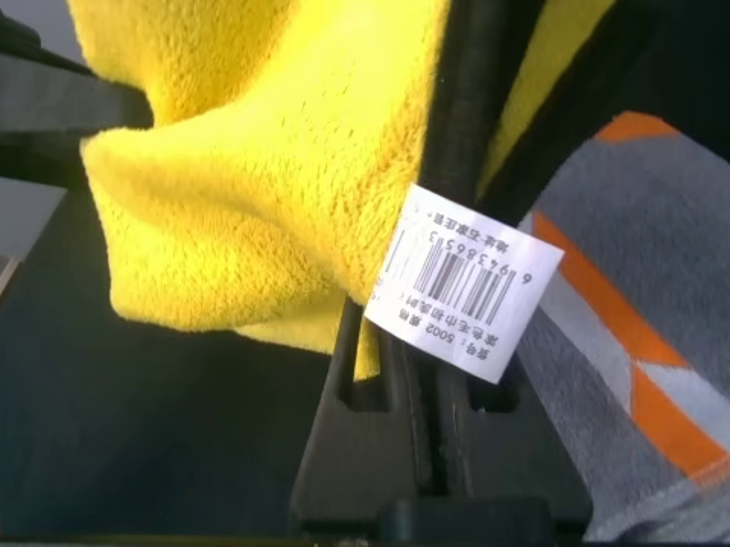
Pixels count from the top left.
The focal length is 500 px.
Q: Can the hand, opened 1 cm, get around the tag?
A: nope
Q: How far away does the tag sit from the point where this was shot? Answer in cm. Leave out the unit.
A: 7.7
